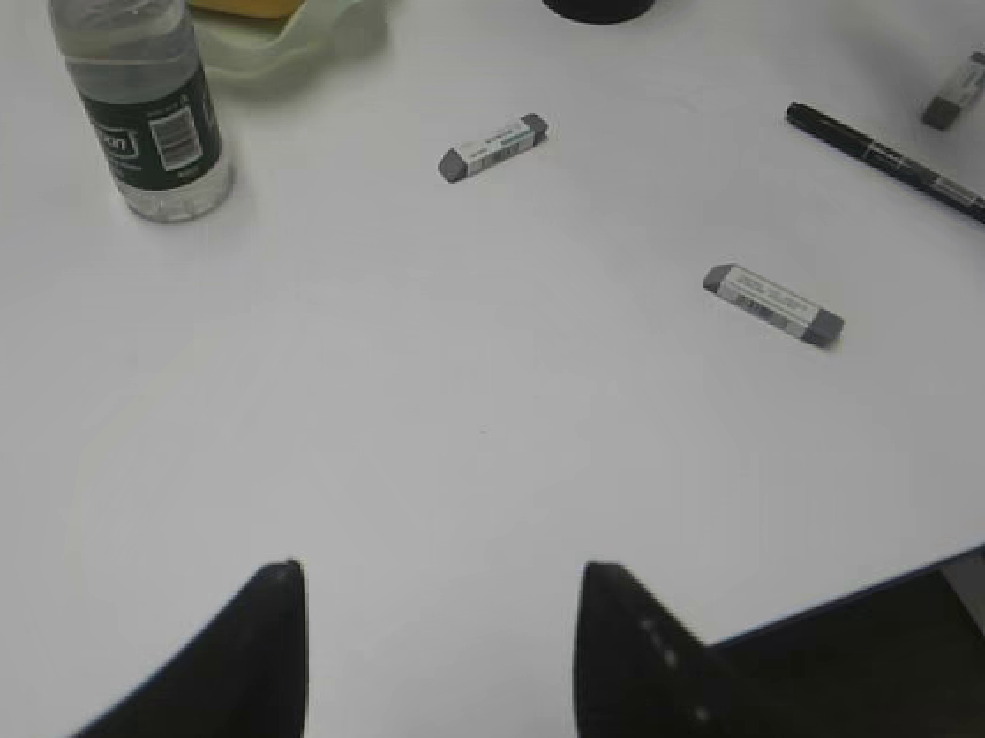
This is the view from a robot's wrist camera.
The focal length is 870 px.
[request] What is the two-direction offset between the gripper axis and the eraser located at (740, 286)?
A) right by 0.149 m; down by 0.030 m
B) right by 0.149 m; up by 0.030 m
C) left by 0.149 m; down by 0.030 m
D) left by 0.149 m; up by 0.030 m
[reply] A)
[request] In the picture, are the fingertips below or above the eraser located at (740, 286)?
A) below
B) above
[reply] A)
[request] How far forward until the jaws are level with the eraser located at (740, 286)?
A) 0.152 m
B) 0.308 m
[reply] B)
